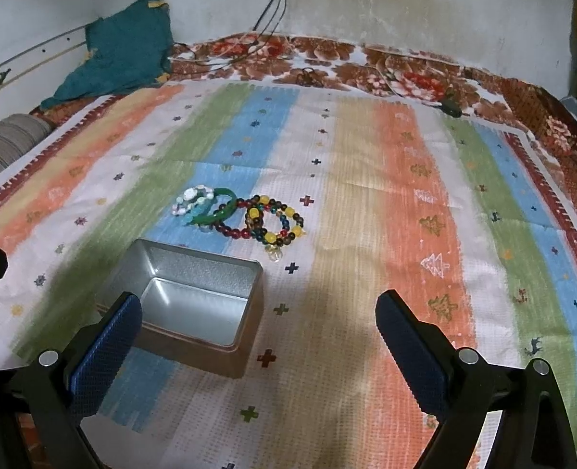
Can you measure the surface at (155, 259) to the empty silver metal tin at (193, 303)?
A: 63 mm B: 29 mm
A
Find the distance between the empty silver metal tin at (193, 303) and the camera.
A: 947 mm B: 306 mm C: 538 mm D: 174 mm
B
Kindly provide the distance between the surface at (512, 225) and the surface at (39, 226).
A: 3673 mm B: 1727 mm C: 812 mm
C
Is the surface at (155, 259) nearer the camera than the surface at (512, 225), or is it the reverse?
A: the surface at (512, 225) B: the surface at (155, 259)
B
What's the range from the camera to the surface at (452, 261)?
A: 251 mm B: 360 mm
B
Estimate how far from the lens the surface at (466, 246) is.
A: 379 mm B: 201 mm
A
